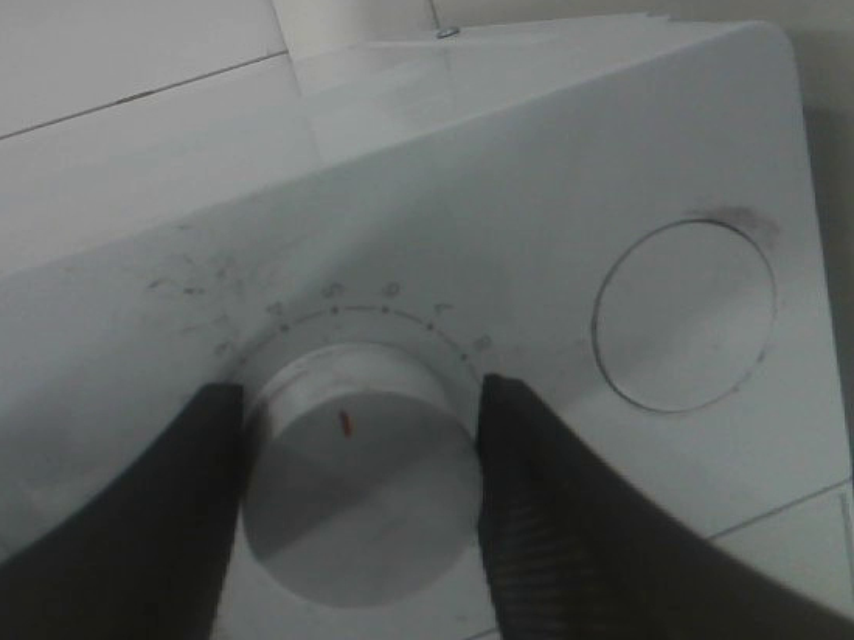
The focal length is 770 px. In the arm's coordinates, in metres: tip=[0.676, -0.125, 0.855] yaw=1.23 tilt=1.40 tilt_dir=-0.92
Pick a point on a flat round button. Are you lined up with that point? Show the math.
Flat round button: at (682, 317)
Going straight down, the gripper lands at: (358, 439)
Gap right in the picture ≈ -0.002 m
Gap up in the picture ≈ -0.009 m, ignoring height (the point only appears above the landing spot because of the viewpoint)
Picture right, in the arm's axes = (cos(yaw), sin(yaw)) = (cos(1.23), sin(1.23)) = (0.334, 0.942)
Picture up, in the arm's axes = (-sin(yaw), cos(yaw)) = (-0.942, 0.334)
Move = gap right · picture right + gap up · picture up = -0.002 · (0.334, 0.942) + (-0.009) · (-0.942, 0.334) = (0.008, -0.005) m
New position = tip + move = (0.676, -0.125) + (0.008, -0.005) = (0.684, -0.130) m
Length of the move = √(0.008² + (-0.005)²) = 0.009 m
Lined up (within 0.02 m)? 0.009 < 0.02, so yes
